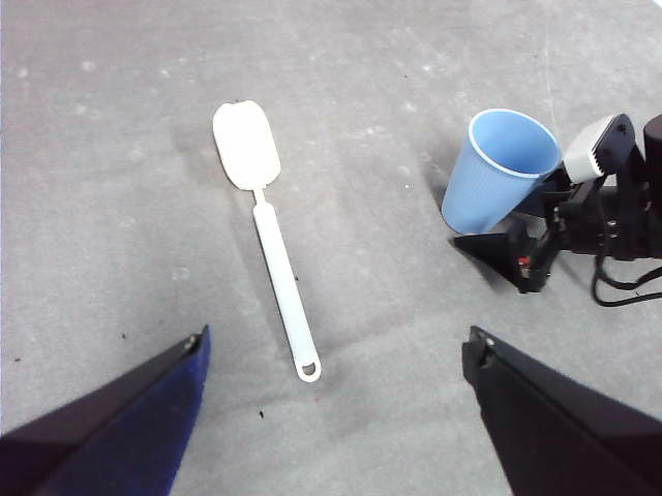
- As seen from the camera, a string stretched from the gripper to the cup would run in which direction, left or right? Answer in JSON.
- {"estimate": "right"}
- For someone behind the camera facing the same way, is the cup on their right-hand side? Answer in JSON.
- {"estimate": "yes"}
